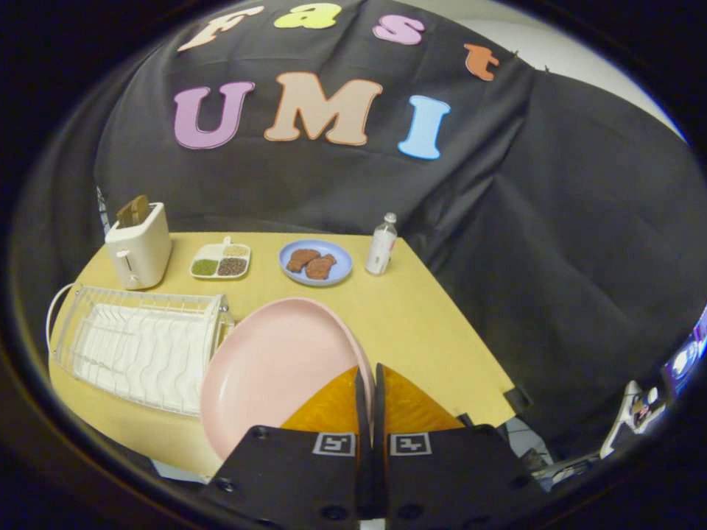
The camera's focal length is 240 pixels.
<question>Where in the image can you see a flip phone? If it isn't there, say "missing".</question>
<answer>missing</answer>
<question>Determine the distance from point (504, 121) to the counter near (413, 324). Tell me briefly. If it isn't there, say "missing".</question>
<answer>Somewhere around 103.5 centimetres.</answer>
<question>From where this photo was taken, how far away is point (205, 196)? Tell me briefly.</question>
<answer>Somewhere near 77.2 centimetres.</answer>
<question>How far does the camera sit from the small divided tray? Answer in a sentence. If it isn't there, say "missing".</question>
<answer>I'd estimate 60.9 centimetres.</answer>
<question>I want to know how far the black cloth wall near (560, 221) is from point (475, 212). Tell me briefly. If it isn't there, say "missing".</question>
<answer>Straight line: 42.4 centimetres.</answer>
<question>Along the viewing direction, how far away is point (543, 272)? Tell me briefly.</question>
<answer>Around 70.3 centimetres.</answer>
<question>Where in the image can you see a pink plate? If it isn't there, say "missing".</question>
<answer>(269, 368)</answer>
